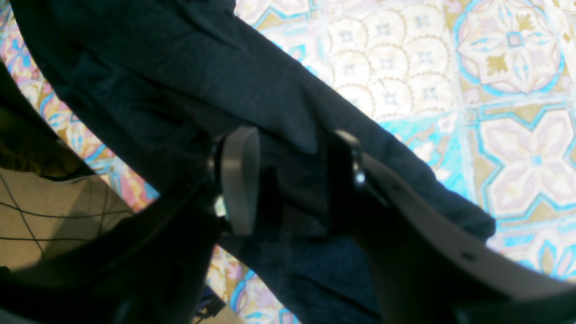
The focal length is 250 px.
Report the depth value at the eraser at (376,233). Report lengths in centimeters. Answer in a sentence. This photo doesn't show any eraser.
Give the pixel coordinates of the table. (495,90)
How far from the camera would you say the point at (564,241) is, in centimeters? Answer in a sentence. Relative to the camera, the point at (564,241) sits at a depth of 16.0 cm.
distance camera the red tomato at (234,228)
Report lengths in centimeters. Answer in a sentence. No red tomato in view, so I can't say.
what is distance between the point at (157,21) and the point at (114,62)
Report lengths in centimeters. Answer in a sentence. The Euclidean distance from the point at (157,21) to the point at (114,62) measures 4.5 cm.
